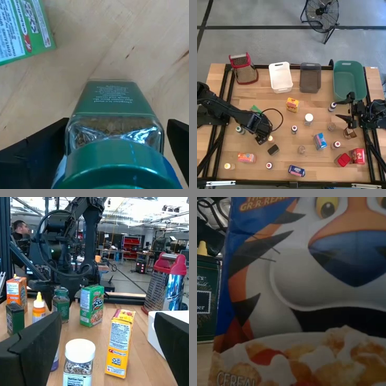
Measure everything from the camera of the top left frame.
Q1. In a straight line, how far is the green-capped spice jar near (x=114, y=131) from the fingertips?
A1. 3.7 centimeters.

